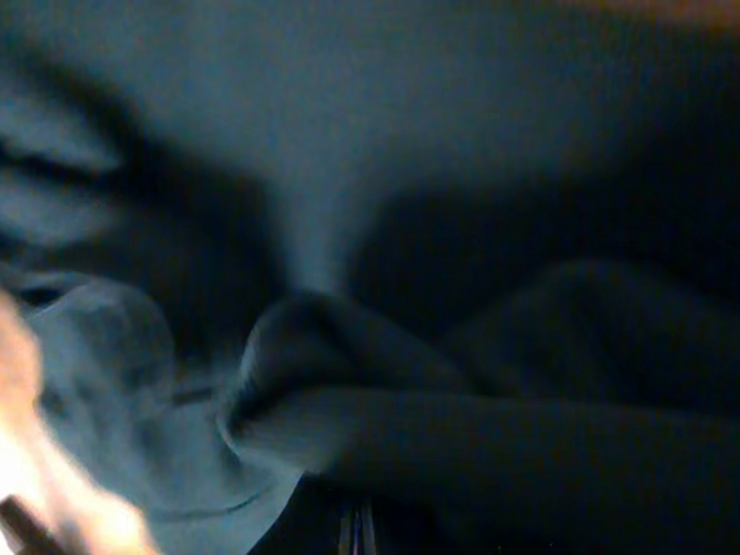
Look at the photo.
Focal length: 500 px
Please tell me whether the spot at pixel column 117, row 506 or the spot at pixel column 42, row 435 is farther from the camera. The spot at pixel column 42, row 435
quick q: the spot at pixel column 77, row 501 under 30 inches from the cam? Yes
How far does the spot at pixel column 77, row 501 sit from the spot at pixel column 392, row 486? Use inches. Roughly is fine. Approx. 15 inches
